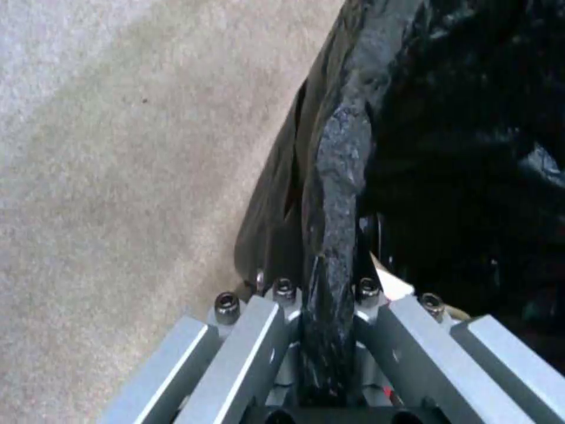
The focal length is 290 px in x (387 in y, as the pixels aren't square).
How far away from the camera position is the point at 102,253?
0.309m

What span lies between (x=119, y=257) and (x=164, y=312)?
67mm

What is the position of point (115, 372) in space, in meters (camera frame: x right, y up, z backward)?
(-0.173, -0.121, -0.293)

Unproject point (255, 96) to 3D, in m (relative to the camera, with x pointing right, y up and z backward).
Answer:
(-0.040, 0.124, -0.403)

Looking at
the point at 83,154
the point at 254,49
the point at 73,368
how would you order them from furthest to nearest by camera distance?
1. the point at 254,49
2. the point at 83,154
3. the point at 73,368

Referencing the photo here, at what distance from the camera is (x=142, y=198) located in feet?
1.090

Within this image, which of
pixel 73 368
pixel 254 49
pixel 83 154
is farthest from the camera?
pixel 254 49

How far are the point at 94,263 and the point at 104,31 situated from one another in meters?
0.216

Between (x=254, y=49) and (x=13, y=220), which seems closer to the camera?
(x=13, y=220)

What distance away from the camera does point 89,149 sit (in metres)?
0.324

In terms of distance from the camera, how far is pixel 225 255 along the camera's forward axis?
350 mm

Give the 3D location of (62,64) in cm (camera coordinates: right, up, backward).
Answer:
(-25.7, 13.0, -33.1)

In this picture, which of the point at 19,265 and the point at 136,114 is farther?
the point at 136,114

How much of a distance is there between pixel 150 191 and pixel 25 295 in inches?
5.46

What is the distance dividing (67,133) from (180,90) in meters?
0.131

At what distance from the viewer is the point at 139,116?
1.142ft

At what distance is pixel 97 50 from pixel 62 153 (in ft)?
0.347

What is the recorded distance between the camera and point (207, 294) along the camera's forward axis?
33.5cm

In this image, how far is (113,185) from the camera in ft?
1.067

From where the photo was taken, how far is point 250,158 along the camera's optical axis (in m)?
0.384

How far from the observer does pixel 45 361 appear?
27.7 cm

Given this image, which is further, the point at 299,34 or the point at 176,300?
the point at 299,34

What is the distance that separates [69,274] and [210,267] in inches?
5.63
